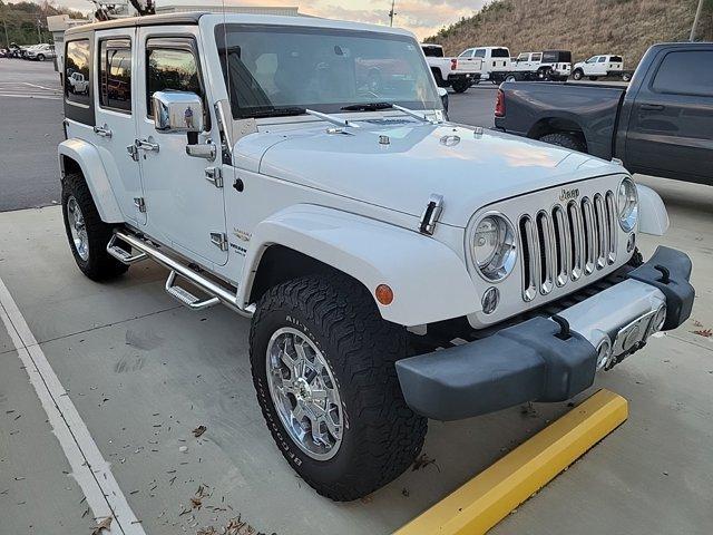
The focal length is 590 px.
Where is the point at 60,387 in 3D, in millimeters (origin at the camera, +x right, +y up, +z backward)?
(-1663, -673, -3307)

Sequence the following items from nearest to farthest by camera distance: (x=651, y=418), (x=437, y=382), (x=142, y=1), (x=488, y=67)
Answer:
(x=437, y=382), (x=651, y=418), (x=142, y=1), (x=488, y=67)

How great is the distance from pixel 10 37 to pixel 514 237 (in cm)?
9198

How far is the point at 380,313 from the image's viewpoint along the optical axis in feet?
6.78

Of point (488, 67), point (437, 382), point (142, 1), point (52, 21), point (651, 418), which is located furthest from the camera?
point (488, 67)

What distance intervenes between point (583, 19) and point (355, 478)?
180ft

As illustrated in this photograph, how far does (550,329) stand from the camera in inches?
83.7

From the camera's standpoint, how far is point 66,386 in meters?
3.32

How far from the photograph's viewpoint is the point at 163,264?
12.3ft

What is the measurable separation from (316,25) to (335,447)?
2360 millimetres

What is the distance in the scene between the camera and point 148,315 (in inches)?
167

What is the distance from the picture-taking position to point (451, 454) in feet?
9.12

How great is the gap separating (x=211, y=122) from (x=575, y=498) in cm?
245

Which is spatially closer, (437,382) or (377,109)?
(437,382)

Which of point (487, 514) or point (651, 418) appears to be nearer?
point (487, 514)

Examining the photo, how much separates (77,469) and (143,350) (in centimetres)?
115

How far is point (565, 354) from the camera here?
2.00m

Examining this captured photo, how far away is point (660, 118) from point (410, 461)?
6.03 metres

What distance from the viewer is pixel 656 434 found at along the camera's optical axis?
292 cm

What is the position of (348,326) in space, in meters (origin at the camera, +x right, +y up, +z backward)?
(-0.03, -0.22, -2.16)

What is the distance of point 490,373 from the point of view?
6.30 feet

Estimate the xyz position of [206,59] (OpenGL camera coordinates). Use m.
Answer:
(-0.77, 1.06, -3.01)

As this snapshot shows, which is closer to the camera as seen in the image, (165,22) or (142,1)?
(165,22)
